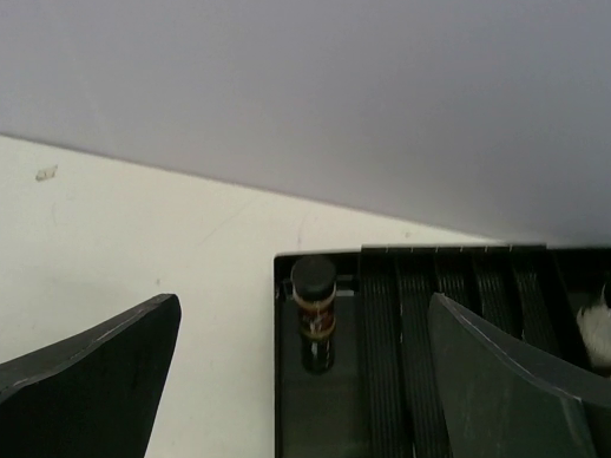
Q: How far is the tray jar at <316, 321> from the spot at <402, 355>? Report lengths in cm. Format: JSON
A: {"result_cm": 9.5}
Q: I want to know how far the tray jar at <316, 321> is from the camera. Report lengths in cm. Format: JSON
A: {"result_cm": 45.1}
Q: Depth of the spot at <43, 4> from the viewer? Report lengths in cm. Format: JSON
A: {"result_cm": 51.1}
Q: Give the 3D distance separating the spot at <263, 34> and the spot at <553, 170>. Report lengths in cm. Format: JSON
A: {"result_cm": 31.9}
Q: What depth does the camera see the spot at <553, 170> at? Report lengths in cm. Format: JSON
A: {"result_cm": 46.3}
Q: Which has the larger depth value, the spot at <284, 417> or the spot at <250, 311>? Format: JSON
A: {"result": "spot at <250, 311>"}
